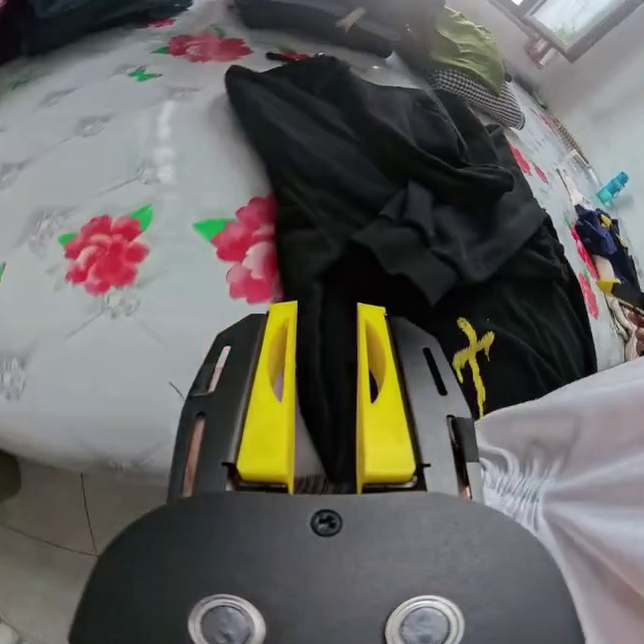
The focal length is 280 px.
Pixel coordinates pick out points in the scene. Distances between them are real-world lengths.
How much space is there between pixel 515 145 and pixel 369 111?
662 millimetres

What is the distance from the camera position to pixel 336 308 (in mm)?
232

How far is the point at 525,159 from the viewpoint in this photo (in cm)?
60.1

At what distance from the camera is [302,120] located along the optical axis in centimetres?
26.5

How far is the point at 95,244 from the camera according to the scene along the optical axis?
194mm

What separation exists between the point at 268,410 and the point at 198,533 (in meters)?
0.039

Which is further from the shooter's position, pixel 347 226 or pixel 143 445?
pixel 347 226

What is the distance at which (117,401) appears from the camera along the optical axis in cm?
17.3

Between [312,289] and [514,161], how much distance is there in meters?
0.562

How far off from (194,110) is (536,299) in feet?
1.790

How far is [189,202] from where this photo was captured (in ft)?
0.771

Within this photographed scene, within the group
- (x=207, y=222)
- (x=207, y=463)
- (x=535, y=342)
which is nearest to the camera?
(x=207, y=463)

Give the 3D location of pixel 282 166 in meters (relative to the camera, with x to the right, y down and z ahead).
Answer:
(-0.040, -0.152, 0.248)

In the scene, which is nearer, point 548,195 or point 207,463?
point 207,463

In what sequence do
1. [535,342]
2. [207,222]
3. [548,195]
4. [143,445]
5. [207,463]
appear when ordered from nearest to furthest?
[207,463] < [143,445] < [207,222] < [535,342] < [548,195]

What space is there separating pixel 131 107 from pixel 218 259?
25.5 cm

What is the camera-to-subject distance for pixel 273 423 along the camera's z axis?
75 millimetres

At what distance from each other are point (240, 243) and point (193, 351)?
0.105 meters

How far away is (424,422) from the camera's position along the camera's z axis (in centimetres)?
7.3

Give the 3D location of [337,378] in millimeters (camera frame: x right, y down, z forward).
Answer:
(12, 44, 216)

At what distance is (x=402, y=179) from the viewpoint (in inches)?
11.37

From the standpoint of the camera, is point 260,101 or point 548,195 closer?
point 260,101

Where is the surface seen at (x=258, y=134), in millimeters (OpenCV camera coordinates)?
(-69, -195, 251)
